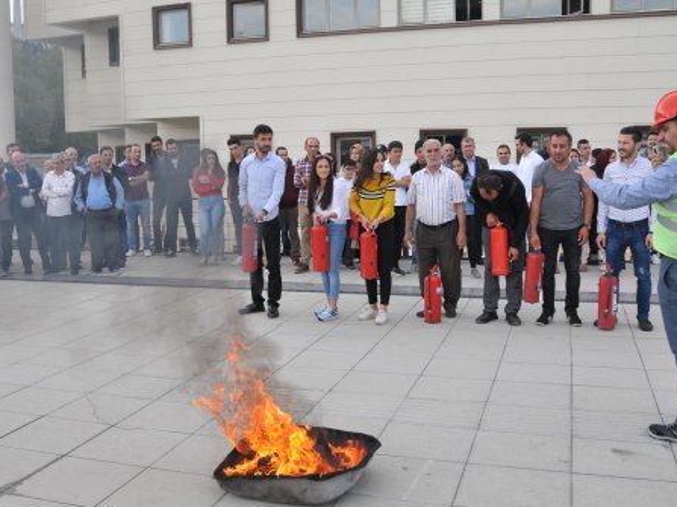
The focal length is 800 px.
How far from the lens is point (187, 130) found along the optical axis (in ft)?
71.8

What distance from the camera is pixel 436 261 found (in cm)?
893

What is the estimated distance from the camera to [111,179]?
12.5m

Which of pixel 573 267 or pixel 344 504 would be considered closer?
pixel 344 504

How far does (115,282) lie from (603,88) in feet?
37.0

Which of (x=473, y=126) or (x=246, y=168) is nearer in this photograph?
(x=246, y=168)

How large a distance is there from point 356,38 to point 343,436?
611 inches

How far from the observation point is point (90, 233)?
12.5m

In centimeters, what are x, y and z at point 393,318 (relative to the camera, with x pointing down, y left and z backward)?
(72, -59, -890)

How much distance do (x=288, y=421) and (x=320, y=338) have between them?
3515 mm

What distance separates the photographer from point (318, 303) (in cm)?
987

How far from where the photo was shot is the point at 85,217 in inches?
494

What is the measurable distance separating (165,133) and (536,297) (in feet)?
51.2

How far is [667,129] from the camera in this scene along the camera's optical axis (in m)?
5.11

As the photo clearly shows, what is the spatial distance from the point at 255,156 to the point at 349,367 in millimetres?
3181

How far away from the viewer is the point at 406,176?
11805 mm

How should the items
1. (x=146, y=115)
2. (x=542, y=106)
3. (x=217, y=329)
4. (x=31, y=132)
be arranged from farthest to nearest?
(x=31, y=132) > (x=146, y=115) > (x=542, y=106) > (x=217, y=329)

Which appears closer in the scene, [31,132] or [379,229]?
[379,229]

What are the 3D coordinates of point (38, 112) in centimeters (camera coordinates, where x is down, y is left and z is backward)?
(-818, 1738, -4526)

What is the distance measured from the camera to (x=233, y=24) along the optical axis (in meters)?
20.1

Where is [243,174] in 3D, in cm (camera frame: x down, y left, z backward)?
(-89, 108, -903)

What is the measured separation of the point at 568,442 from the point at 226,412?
2.13m

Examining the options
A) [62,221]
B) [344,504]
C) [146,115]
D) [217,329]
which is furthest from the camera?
[146,115]
